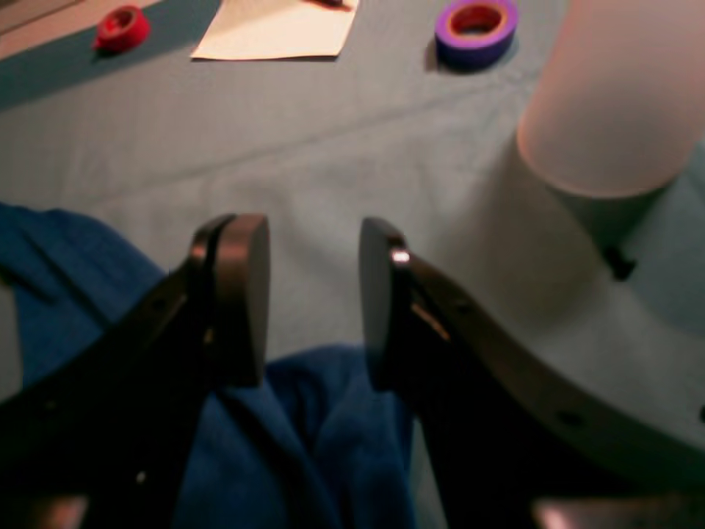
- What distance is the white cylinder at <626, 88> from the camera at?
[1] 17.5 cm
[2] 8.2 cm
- [1] 17.5 cm
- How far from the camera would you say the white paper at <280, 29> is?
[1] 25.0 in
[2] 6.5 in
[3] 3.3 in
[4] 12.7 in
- [4] 12.7 in
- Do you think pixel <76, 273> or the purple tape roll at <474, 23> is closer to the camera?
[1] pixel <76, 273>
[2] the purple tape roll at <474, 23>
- [1] pixel <76, 273>
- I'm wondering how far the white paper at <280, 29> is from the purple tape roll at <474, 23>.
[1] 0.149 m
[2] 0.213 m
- [1] 0.149 m
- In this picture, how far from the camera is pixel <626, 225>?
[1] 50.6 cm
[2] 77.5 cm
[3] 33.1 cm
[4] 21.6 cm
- [4] 21.6 cm
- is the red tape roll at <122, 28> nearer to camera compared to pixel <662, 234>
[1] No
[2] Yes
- [1] No
